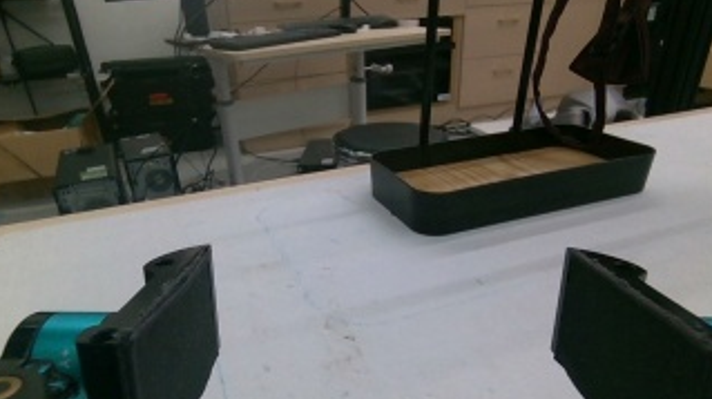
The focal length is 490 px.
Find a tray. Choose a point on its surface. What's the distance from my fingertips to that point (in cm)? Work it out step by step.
Where the fingertips would meet: at (380, 286), depth ≈ 11.4 cm
Tray: at (516, 188), depth ≈ 33.5 cm
Ahead = object depth − fingertip depth = 33.5 − 11.4 = 22.1 cm
Right of the fingertips ≈ 11.3 cm
Down from the fingertips ≈ -5.3 cm
Straight-line distance = √(ahead² + right² + down²) = √(22.1² + 11.3² + (-5.3)²) = 25.4 cm
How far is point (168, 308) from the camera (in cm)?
7.8
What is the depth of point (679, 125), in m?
0.544
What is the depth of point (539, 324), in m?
0.243
